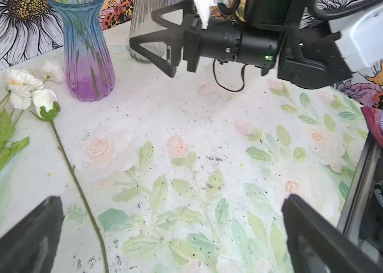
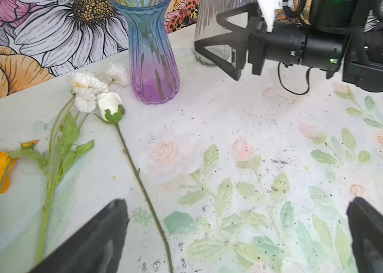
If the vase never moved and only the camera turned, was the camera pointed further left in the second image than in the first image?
yes
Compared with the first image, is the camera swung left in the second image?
yes
